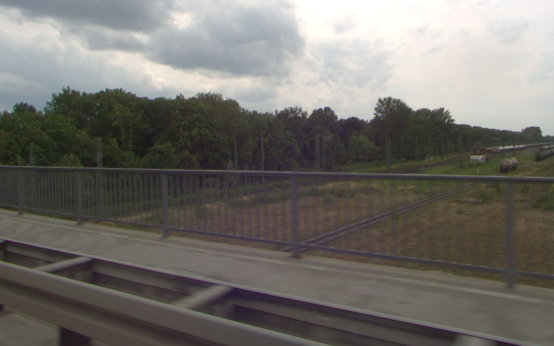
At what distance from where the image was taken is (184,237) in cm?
4746

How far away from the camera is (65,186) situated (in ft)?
26.5

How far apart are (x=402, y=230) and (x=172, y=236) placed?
25563 mm

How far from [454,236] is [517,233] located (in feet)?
22.9

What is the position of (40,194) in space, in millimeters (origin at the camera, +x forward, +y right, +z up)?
(8914, -4789, -397)

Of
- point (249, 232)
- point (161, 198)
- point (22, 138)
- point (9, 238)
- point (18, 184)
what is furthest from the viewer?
point (22, 138)

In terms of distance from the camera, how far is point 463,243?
41.4 metres

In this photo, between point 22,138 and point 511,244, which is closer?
point 511,244

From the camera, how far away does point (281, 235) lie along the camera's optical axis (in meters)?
46.7

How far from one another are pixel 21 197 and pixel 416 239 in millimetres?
39875

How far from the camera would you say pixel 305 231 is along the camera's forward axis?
49.4 m

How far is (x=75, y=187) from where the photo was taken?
26.6ft

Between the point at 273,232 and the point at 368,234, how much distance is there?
1065 cm

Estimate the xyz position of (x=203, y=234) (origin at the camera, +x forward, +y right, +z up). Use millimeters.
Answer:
(49592, -8252, -6647)

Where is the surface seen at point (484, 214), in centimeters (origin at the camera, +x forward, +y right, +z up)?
(5750, 2836, -544)

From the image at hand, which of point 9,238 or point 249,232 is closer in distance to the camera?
point 9,238

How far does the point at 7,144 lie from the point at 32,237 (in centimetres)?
8239

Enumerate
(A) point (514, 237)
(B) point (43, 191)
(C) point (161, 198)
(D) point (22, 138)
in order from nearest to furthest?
1. (C) point (161, 198)
2. (B) point (43, 191)
3. (A) point (514, 237)
4. (D) point (22, 138)

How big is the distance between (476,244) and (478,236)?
4.35 meters

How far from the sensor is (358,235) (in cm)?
4657

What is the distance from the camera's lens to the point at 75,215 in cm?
803

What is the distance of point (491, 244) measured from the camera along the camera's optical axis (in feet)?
134

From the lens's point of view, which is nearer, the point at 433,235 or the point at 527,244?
the point at 527,244
